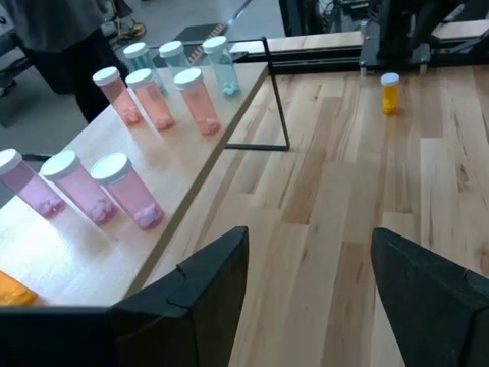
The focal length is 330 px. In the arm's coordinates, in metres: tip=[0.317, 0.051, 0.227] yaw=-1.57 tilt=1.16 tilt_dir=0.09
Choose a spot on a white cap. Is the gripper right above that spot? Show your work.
White cap: at (4, 161)
Spot straight below the gripper: below the image
Gap right in the image ≈ -0.240 m
Gap up in the image ≈ 0.131 m
Image right, in the arm's axes = (cos(yaw), sin(yaw)) = (cos(-1.57), sin(-1.57)) = (0.001, -1.000)
Image up, in the arm's axes = (-sin(yaw), cos(yaw)) = (1.000, 0.001)
Move = gap right · image right + gap up · image up = -0.240 · (0.001, -1.000) + 0.131 · (1.000, 0.001) = (0.131, 0.240) m
New position = tip + move = (0.317, 0.051) + (0.131, 0.240) = (0.448, 0.291) m
Length of the move = √(0.131² + 0.240²) = 0.273 m
Lined up (within 0.02 m)? 0.273 ≥ 0.02, so no
